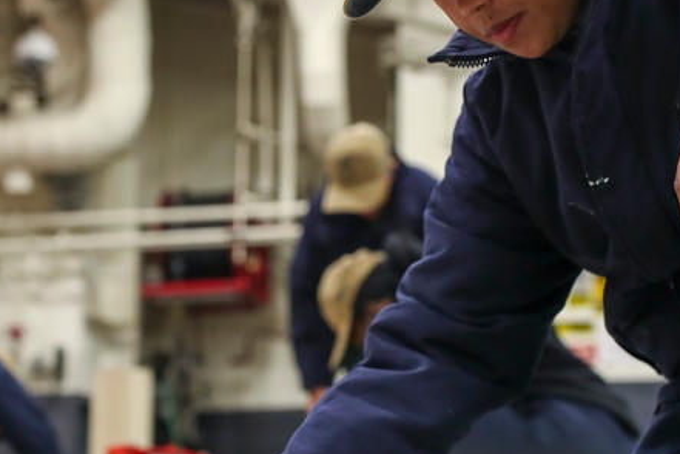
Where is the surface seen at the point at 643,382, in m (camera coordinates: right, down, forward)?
(1.22, 0.62, 4.97)

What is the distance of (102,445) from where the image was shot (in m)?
5.23

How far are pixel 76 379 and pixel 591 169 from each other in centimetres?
459

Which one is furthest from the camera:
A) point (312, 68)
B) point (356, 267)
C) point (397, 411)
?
point (312, 68)

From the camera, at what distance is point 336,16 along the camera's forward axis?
17.3ft

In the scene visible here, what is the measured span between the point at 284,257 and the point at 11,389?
3113 millimetres

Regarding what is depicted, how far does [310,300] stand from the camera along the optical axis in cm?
338

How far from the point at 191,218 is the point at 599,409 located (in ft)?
11.8

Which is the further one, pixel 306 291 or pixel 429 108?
pixel 429 108

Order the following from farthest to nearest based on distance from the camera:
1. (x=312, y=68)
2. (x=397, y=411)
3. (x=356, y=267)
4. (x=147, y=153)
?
(x=147, y=153), (x=312, y=68), (x=356, y=267), (x=397, y=411)

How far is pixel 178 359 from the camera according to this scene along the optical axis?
608cm

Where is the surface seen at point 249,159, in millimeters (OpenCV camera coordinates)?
(-456, -333, 6154)

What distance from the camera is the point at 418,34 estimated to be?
5564 millimetres

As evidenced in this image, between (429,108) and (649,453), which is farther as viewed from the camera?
(429,108)

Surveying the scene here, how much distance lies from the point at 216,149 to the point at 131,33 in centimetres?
128

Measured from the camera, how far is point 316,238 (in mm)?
3382

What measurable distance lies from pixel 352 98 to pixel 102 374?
2.09 metres

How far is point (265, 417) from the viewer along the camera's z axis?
19.9 feet

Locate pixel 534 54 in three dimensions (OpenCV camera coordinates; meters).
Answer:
(0.19, -0.17, 1.23)

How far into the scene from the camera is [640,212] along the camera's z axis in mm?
1233

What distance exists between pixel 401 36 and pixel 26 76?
5.70 ft

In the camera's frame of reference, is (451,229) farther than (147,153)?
No

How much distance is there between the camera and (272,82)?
645 centimetres
